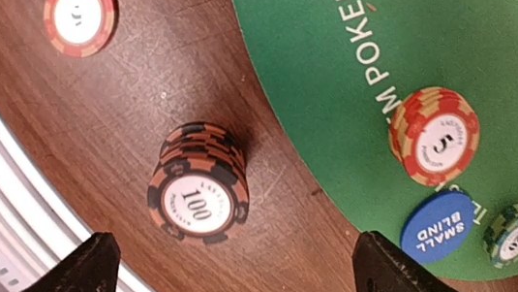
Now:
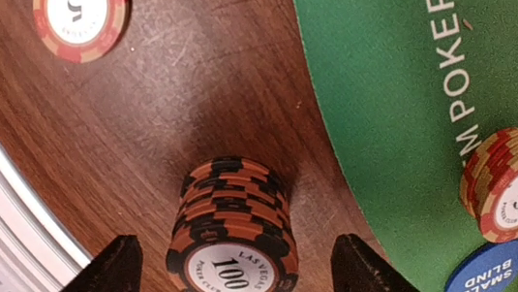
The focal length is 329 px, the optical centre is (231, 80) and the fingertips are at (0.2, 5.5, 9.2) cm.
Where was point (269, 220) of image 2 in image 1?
[222, 158]
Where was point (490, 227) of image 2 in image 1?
[416, 169]
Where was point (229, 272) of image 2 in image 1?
[195, 202]
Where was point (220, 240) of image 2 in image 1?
[186, 173]
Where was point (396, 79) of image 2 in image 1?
[316, 53]
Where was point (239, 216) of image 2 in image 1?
[198, 155]
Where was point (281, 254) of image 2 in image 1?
[231, 183]
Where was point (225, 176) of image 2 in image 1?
[191, 135]
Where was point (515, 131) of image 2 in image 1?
[428, 89]
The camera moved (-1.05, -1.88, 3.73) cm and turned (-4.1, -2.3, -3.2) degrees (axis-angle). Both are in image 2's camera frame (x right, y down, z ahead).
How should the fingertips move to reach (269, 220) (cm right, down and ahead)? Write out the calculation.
Match in image 1: (222, 158)
Lens distortion: too large to triangulate
Depth by eye: about 8.6 cm
Right of the camera: about 1.1 cm
Down from the camera: about 3.9 cm
Offset = (right, down, depth) - fingertips = (1.1, 3.9, 8.6) - (0.2, 5.5, 9.2) = (0.9, -1.6, -0.6) cm
Between the fingers? maybe
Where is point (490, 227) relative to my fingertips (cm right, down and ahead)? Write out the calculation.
Match in image 1: (416, 169)
Lens distortion: too large to triangulate
Depth by eye: about 8.3 cm
Right of the camera: about 9.2 cm
Down from the camera: about 5.2 cm
Offset = (right, down, depth) - fingertips = (9.2, 5.2, 8.3) - (0.2, 5.5, 9.2) = (9.0, -0.3, -0.9) cm
Between the fingers? no
